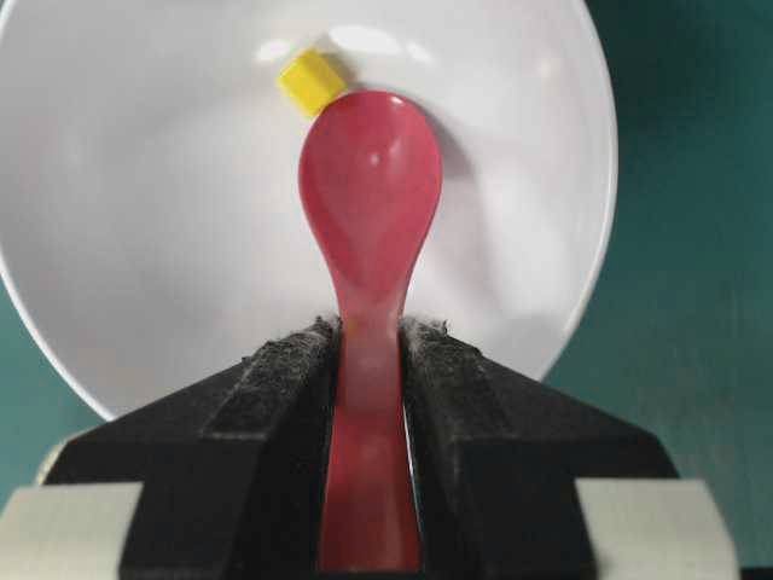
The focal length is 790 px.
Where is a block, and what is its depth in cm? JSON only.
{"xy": [312, 81], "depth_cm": 21.1}
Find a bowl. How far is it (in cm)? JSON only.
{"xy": [146, 218], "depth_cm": 22.3}
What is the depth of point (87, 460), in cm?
8.5
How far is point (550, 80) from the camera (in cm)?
17.8
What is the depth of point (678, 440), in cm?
23.4
